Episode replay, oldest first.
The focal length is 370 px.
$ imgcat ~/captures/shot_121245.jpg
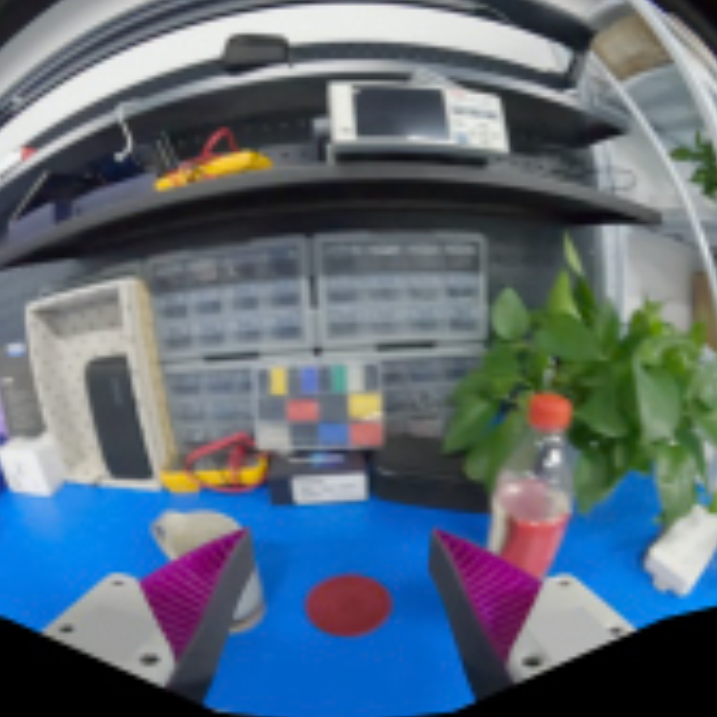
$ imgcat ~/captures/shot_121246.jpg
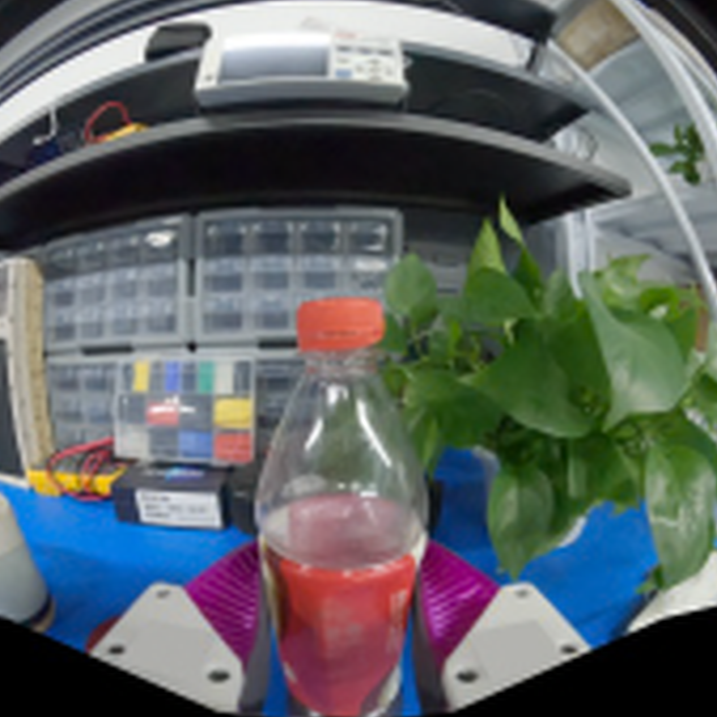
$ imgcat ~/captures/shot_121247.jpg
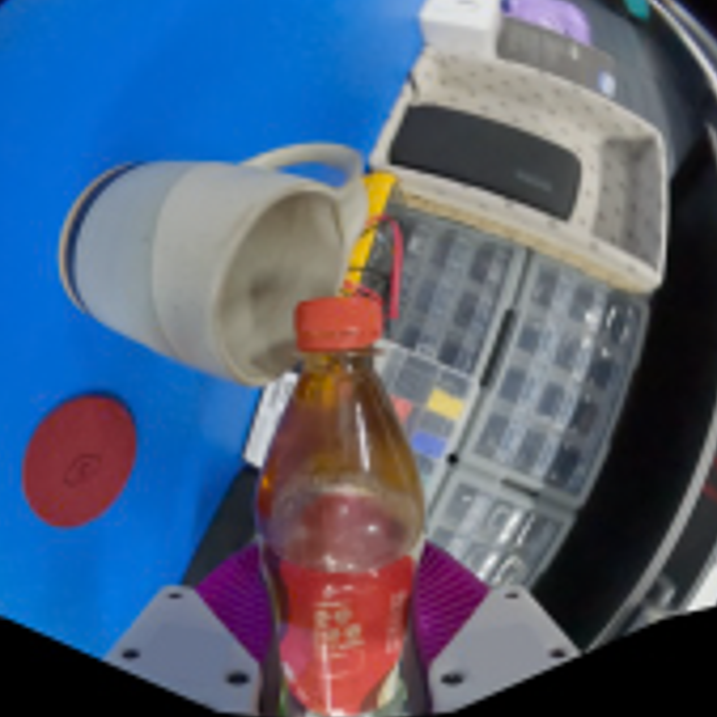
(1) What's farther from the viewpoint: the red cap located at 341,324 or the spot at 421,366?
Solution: the spot at 421,366
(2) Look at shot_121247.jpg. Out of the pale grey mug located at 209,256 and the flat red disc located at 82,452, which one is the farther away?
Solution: the flat red disc
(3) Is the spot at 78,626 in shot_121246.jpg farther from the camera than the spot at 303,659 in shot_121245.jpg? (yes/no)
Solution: no
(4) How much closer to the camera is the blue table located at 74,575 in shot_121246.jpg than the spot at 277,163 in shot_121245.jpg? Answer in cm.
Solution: 47.4 cm
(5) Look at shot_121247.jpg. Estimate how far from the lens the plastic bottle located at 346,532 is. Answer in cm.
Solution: 9.0 cm
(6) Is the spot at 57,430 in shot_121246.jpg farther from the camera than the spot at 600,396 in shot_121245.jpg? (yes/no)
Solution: yes
